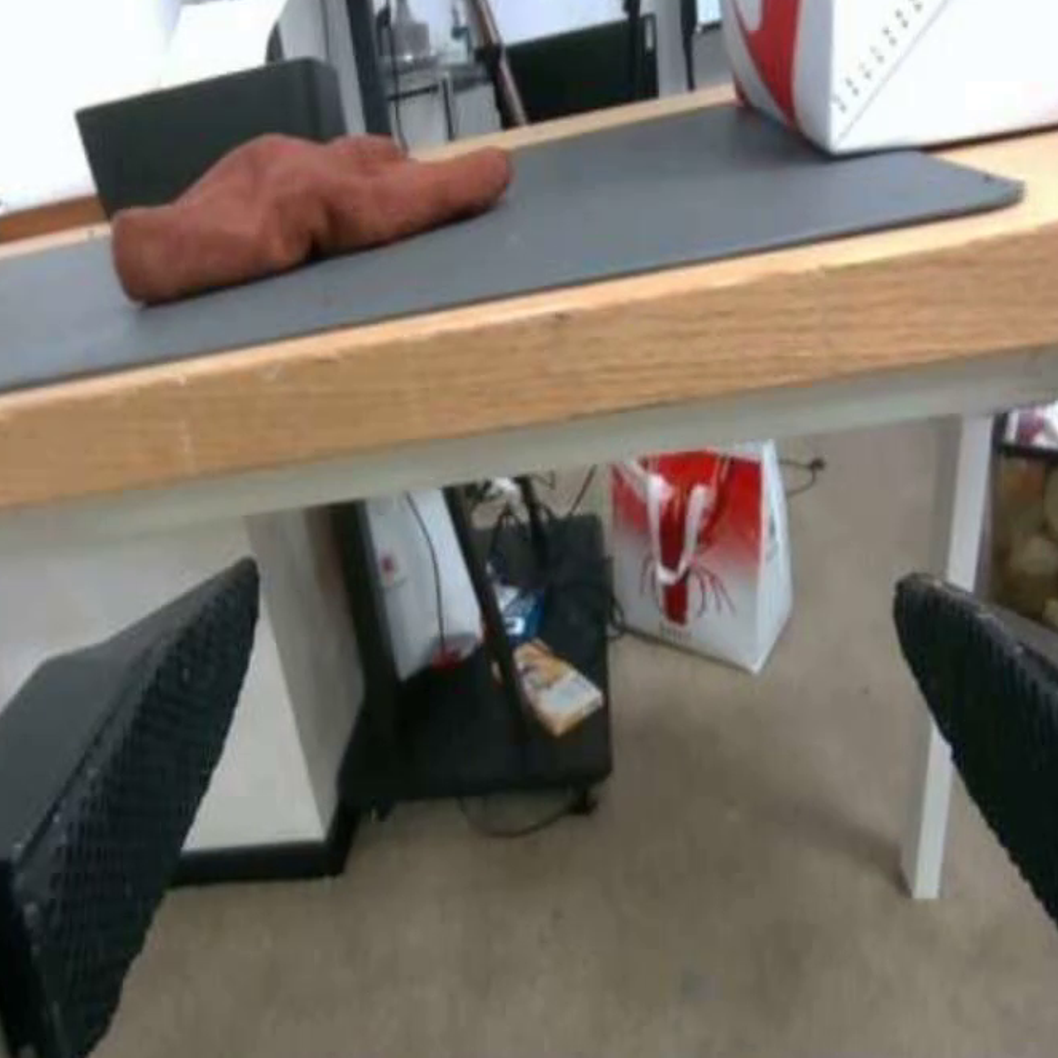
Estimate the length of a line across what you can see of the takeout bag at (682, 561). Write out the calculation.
Actual size ≈ 29.6 cm
Opposite edges: (612, 567), (789, 554)
Apparent size = √((789 − 612)² + (567 − 554)²) = 177 px
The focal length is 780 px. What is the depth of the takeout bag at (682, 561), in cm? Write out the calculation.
Distance = focal length × actual size / apparent size = 780 × 29.6 / 177 = 130.4 cm
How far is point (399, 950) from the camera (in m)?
1.049
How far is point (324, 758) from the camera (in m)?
1.147
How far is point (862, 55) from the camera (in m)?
0.256
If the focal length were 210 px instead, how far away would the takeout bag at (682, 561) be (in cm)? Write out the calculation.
Distance = focal length × actual size / apparent size = 210 × 29.6 / 177 = 35.1 cm
